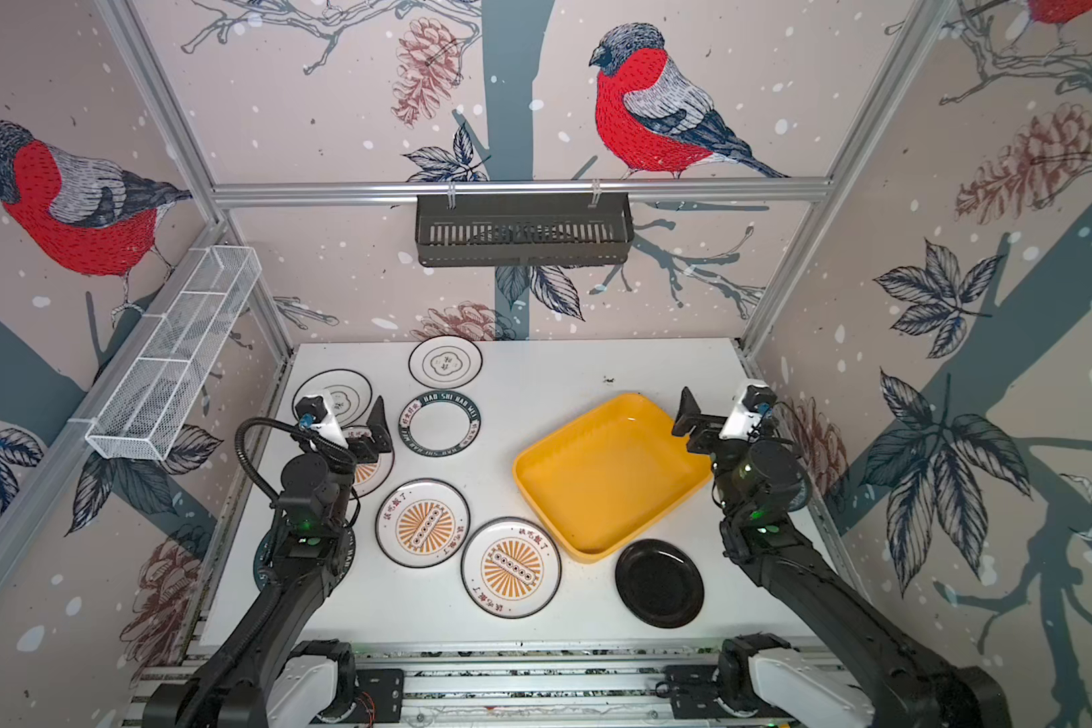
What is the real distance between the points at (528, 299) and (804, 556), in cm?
78.4
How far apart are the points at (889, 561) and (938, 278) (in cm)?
47.2
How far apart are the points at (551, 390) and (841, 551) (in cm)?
64.8
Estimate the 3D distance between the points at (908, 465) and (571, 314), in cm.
70.9
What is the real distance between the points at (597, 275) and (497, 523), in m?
0.61
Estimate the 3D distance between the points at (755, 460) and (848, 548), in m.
0.54
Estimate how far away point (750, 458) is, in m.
0.60
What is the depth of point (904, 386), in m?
0.78
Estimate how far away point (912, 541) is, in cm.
78.0
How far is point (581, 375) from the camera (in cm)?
117.5
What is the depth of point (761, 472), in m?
0.59
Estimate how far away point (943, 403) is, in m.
0.71
